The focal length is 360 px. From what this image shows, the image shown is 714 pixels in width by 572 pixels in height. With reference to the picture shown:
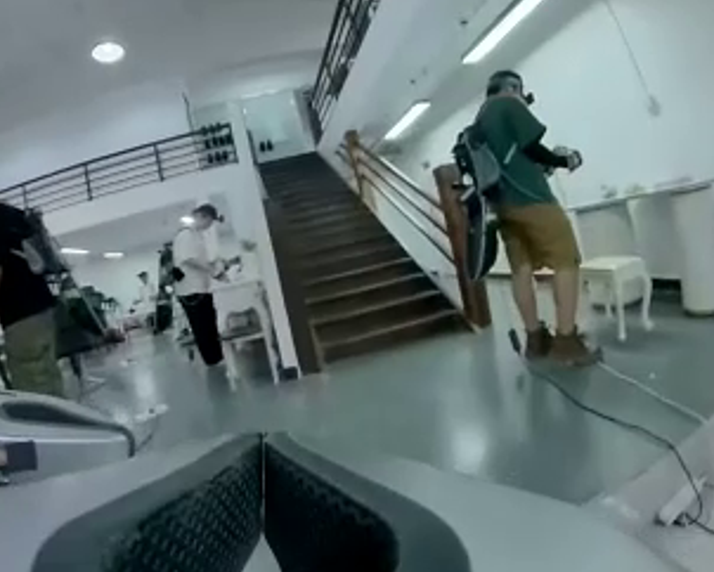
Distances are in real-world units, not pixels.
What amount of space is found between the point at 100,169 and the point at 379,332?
5303mm

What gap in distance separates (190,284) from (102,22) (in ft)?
13.716

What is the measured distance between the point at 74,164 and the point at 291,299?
514.8 centimetres

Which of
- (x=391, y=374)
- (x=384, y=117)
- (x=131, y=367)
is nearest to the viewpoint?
(x=391, y=374)

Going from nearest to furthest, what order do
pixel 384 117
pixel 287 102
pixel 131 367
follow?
pixel 131 367 < pixel 384 117 < pixel 287 102

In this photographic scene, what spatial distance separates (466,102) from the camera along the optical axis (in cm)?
379.4

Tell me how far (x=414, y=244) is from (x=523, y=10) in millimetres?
2213

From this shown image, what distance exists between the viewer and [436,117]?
4.473 m

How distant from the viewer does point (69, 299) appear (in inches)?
59.83

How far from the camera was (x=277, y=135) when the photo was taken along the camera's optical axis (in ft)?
19.171

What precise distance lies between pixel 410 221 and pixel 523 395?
2.051 metres

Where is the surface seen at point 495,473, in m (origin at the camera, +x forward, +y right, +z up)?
(1.161, 0.484, -0.632)

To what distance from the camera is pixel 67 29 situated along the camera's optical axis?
3.097m

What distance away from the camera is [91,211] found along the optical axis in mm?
4720

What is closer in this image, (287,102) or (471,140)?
(471,140)

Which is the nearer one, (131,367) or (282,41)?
(131,367)

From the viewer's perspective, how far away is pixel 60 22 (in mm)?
2937

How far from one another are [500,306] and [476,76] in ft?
7.838

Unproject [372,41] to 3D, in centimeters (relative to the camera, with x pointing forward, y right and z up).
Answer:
(284.6, 22.3, 218.6)

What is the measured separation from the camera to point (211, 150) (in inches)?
205.75

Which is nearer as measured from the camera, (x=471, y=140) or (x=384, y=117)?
(x=471, y=140)

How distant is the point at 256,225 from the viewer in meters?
2.385

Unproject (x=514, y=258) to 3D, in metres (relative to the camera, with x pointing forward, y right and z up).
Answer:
(1.964, 0.869, 0.139)
